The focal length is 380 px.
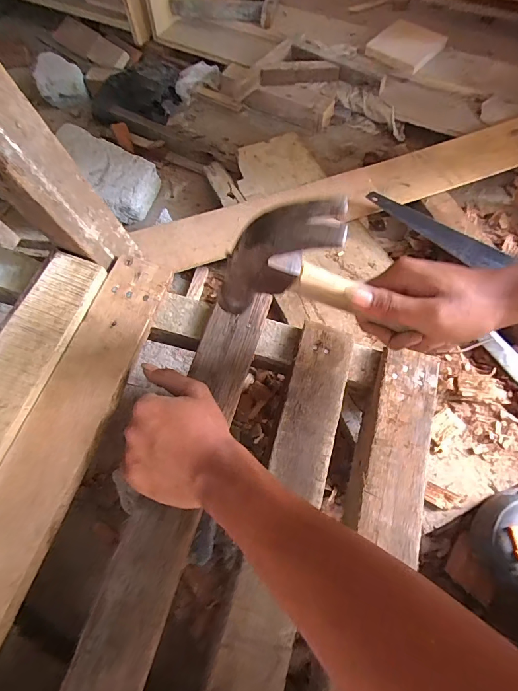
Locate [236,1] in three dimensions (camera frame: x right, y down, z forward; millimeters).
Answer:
(-46, -712, 780)

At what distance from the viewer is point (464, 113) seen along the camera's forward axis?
681 millimetres

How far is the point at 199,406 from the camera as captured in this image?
1.062ft

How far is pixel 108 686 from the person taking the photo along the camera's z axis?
0.27 meters

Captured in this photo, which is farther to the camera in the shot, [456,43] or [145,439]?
[456,43]

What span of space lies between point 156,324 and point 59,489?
0.573 ft

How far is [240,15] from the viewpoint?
2.585 feet

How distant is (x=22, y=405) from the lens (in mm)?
316

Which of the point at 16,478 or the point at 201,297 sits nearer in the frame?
the point at 16,478

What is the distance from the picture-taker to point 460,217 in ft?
1.93

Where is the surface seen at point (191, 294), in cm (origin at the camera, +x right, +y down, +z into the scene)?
(-10.7, -8.1, 59.6)

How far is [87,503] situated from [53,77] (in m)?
0.83

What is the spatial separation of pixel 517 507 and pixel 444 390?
0.467 ft

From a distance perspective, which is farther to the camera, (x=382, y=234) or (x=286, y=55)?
(x=286, y=55)

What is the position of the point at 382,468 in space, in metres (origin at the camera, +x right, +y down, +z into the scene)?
(0.120, 0.119, 0.365)

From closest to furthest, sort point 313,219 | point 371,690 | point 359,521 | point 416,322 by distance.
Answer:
point 371,690, point 313,219, point 416,322, point 359,521

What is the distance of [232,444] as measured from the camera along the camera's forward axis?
305mm

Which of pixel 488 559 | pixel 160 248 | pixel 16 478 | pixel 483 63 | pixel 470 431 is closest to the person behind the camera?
pixel 16 478

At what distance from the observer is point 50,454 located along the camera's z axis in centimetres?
31.5

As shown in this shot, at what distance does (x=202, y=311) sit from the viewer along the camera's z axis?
1.342 feet

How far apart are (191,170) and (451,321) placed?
590 millimetres

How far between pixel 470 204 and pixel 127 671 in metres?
0.76

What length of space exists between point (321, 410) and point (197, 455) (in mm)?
140
